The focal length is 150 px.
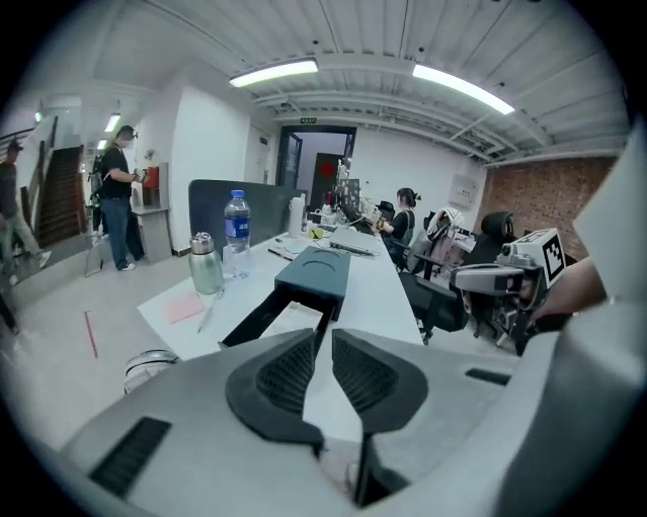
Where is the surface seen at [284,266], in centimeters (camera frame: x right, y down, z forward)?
(-13.2, 2.7, 50.0)

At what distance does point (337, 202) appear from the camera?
1.44 metres

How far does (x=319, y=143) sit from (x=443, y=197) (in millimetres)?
3435

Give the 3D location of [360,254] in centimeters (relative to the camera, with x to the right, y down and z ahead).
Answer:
(18.2, -2.0, 73.0)

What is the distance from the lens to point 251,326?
0.775 ft

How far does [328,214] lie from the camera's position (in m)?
1.36

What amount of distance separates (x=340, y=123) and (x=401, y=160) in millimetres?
1690

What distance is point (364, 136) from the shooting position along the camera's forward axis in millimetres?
2968

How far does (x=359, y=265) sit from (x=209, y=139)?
2.75 meters

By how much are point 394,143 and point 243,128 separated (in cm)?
322.1

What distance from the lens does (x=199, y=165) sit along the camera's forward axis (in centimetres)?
163.8

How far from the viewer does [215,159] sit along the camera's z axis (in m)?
1.83

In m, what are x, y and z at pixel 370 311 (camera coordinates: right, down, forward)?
(0.115, 0.131, 0.359)

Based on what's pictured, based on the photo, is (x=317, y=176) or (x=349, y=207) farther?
(x=317, y=176)

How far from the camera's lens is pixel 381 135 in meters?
2.86

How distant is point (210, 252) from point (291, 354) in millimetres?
326

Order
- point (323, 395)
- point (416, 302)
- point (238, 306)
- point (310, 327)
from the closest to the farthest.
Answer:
point (323, 395) → point (310, 327) → point (238, 306) → point (416, 302)

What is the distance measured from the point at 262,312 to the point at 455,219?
2044 millimetres

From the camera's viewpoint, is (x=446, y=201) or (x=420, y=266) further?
(x=446, y=201)

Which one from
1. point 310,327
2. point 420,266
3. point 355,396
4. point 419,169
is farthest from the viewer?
point 419,169

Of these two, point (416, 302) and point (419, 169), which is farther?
point (419, 169)

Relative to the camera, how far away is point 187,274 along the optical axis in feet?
4.64

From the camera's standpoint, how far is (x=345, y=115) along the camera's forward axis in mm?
2515
